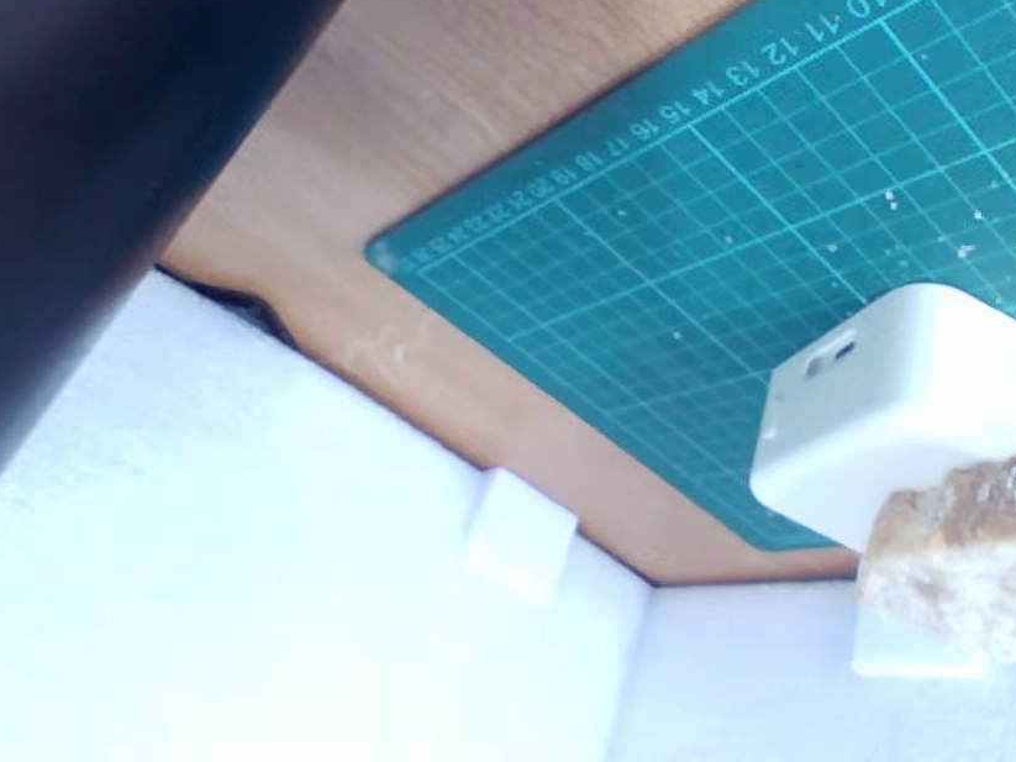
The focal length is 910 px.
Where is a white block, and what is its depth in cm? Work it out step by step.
Pixel: (524, 525)
Opposite edges: (500, 586), (535, 488)
Span in the image = √((535 - 500)² + (586 - 488)²) = 104 px
Physical span ≈ 6.8 cm
Depth = focal length · physical span / span in the image = 910 · 6.8 / 104 = 59.5 cm
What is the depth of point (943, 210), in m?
0.311
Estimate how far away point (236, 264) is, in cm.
50.9
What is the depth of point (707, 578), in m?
0.652
